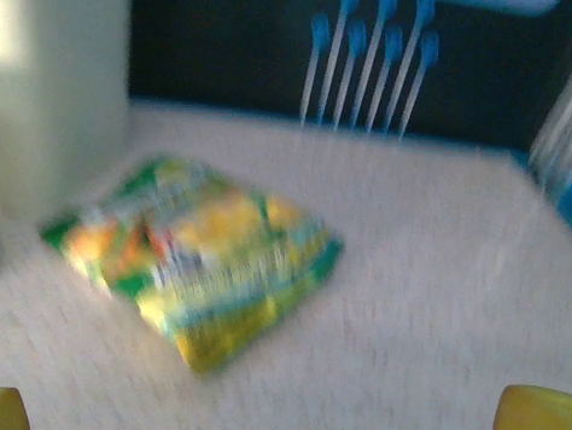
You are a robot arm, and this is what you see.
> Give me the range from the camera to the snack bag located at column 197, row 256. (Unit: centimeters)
I'd estimate 24.4 cm.
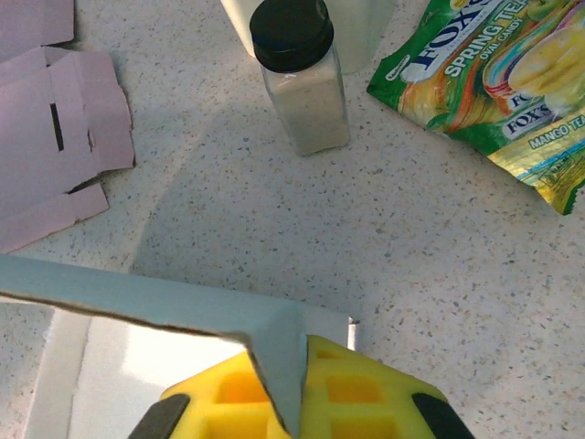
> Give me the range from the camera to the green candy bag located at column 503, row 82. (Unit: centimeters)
I'd estimate 21.7 cm.
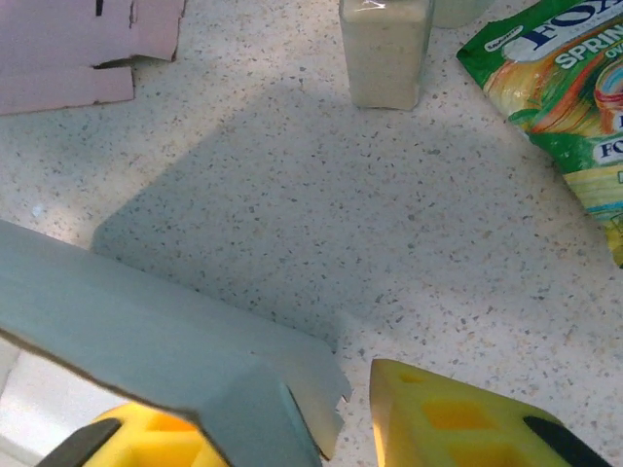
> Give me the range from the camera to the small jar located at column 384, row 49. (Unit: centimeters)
I'd estimate 18.6 cm.
